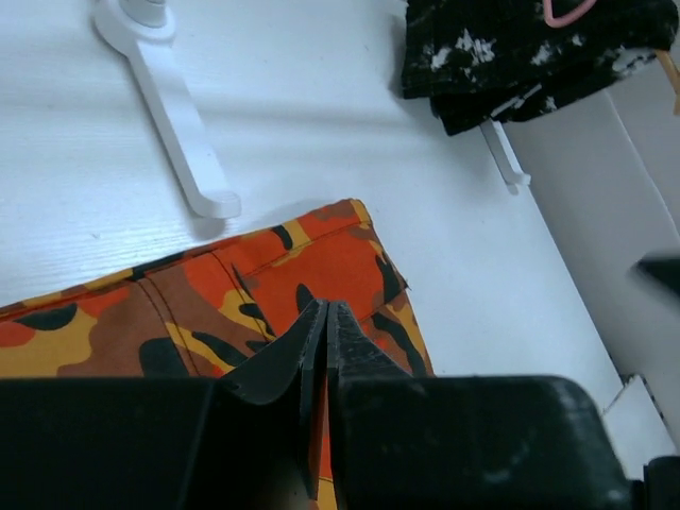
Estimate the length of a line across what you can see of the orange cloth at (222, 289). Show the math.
Physical size ≈ 26.5 cm
Endpoints: (55, 293), (407, 286)
Size in pixels = √((407 − 55)² + (293 − 286)²) = 352 px
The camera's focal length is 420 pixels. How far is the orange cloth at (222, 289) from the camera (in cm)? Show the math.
Depth = focal length × physical size / size in pixels = 420 × 26.5 / 352 = 31.6 cm
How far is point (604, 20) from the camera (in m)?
0.43
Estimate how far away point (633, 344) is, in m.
0.67
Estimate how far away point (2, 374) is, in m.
0.19
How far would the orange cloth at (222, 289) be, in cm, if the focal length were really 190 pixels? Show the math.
Depth = focal length × physical size / size in pixels = 190 × 26.5 / 352 = 14.3 cm
